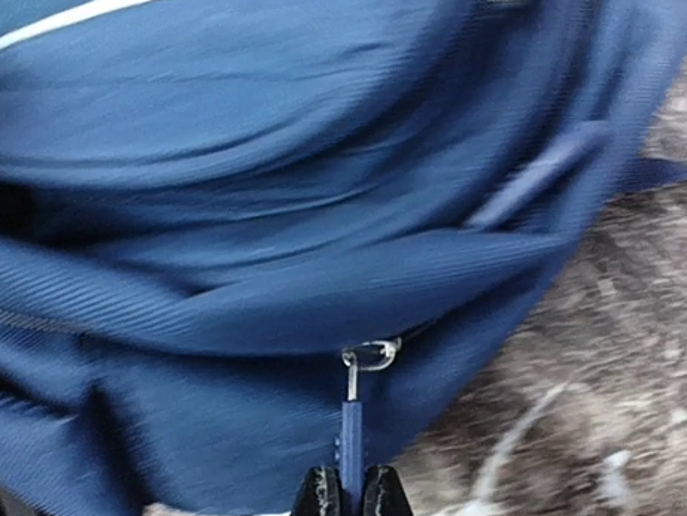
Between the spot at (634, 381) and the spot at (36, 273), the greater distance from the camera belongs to the spot at (634, 381).
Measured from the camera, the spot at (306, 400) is 3.9 inches away.
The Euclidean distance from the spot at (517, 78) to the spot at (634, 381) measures 4.1 inches.
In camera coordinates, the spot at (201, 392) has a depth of 3.8 inches.
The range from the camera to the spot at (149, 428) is 3.8 inches.
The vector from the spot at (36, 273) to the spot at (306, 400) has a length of 2.3 inches.
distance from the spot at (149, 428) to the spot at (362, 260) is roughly 2.2 inches
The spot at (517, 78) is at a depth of 4.0 inches.
